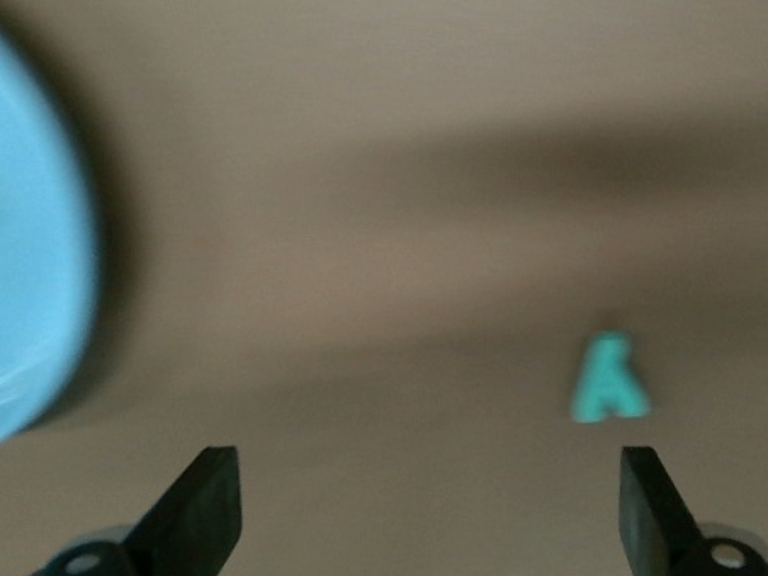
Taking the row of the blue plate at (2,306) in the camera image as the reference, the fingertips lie below it.
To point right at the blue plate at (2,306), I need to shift 17 centimetres to the left and 2 centimetres up.
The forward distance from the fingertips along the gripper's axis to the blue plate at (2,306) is 9 centimetres.
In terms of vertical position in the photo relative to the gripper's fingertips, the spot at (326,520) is further down.
